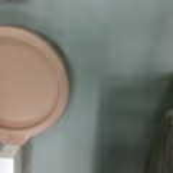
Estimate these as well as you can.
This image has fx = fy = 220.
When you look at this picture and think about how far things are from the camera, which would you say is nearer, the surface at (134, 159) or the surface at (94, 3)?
Going with the surface at (94, 3).
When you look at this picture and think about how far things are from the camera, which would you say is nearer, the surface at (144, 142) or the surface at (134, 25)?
Going with the surface at (134, 25).
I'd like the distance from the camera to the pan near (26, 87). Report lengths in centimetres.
Somewhere near 26.2cm.
